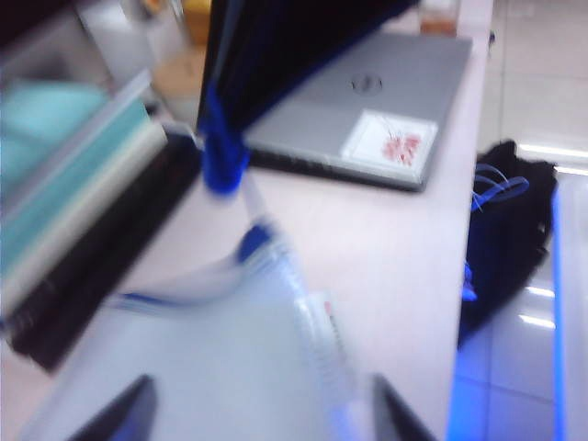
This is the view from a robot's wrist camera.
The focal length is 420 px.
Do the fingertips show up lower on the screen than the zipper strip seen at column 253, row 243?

yes

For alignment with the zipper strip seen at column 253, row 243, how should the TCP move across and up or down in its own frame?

left: 45 millimetres, down: 151 millimetres

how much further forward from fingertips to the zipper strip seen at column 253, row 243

304 millimetres

